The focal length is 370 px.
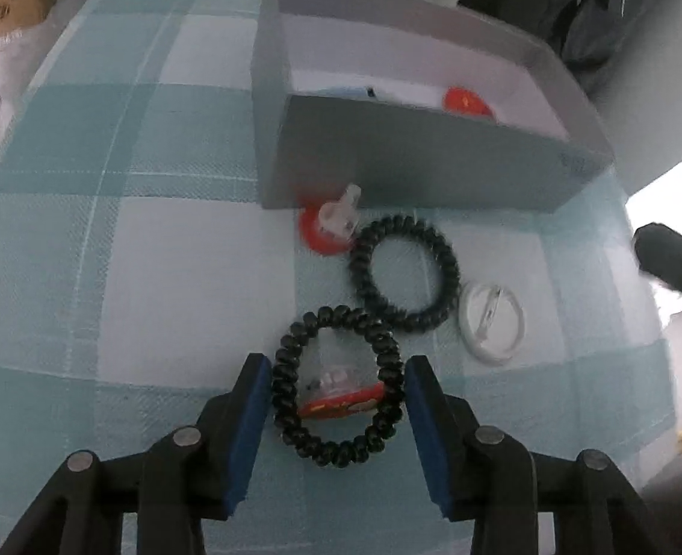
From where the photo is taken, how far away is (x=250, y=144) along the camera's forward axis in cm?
16.0

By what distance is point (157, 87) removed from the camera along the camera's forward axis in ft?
0.514

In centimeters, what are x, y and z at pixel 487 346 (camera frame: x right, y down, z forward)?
(6.6, 3.1, 15.5)

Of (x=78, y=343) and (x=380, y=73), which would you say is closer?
(x=78, y=343)

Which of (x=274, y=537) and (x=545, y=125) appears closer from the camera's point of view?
(x=274, y=537)

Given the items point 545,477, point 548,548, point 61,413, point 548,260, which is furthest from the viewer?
point 548,260

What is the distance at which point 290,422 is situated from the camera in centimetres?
11.2

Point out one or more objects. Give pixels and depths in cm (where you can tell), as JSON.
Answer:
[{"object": "teal-and-white check cloth", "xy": [108, 226], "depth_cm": 12.6}, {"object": "black coil hair tie", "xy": [339, 389]}]

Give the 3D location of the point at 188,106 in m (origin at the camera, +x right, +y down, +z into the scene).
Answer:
(-0.075, -0.084, 0.158)

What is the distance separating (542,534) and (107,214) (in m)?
0.247

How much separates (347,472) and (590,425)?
142 mm

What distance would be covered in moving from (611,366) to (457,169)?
160 mm

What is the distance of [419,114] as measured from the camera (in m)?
0.110

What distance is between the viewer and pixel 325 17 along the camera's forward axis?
156 mm

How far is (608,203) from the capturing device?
9.46 inches

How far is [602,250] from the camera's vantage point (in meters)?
0.215

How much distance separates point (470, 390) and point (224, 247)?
118 mm

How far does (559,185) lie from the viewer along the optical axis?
0.568 feet
